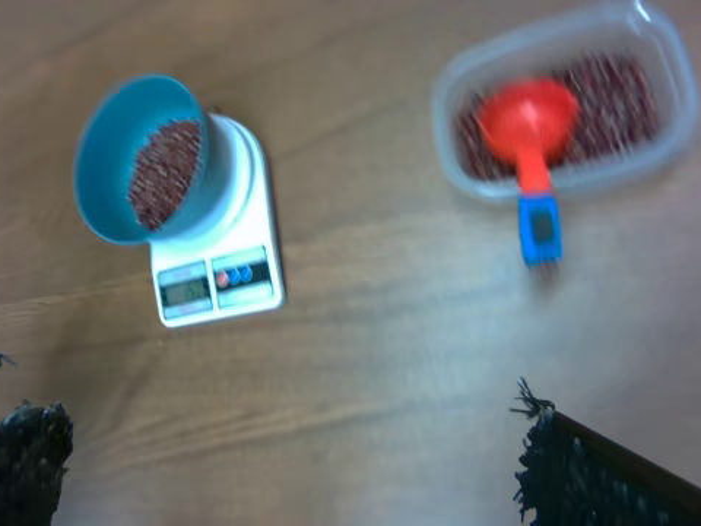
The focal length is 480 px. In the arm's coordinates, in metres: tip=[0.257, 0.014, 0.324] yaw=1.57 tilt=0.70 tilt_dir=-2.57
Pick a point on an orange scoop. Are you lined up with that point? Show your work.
Orange scoop: at (529, 114)
Spot straight below the gripper: (469, 356)
Gap right in the image ≈ 0.056 m
Gap up in the image ≈ 0.183 m
Image right, in the arm's axes = (cos(yaw), sin(yaw)) = (cos(1.57), sin(1.57)) = (0.001, 1.000)
Image up, in the arm's axes = (-sin(yaw), cos(yaw)) = (-1.000, 0.001)
Move = gap right · image right + gap up · image up = 0.056 · (0.001, 1.000) + 0.183 · (-1.000, 0.001) = (-0.183, 0.056) m
Target = tip + move = (0.257, 0.014) + (-0.183, 0.056) = (0.074, 0.070) m
Length of the move = √((-0.183)² + 0.056²) = 0.191 m
Lined up (within 0.02 m)? 0.191 ≥ 0.02, so no
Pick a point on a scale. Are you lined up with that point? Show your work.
Scale: at (216, 279)
Spot straight below the gripper: (469, 356)
Gap right in the image ≈ -0.246 m
Gap up in the image ≈ 0.073 m
Image right, in the arm's axes = (cos(yaw), sin(yaw)) = (cos(1.57), sin(1.57)) = (0.001, 1.000)
Image up, in the arm's axes = (-sin(yaw), cos(yaw)) = (-1.000, 0.001)
Move = gap right · image right + gap up · image up = -0.246 · (0.001, 1.000) + 0.073 · (-1.000, 0.001) = (-0.073, -0.246) m
Target = tip + move = (0.257, 0.014) + (-0.073, -0.246) = (0.184, -0.232) m
Length of the move = √((-0.073)² + (-0.246)²) = 0.257 m
Lined up (within 0.02 m)? 0.257 ≥ 0.02, so no
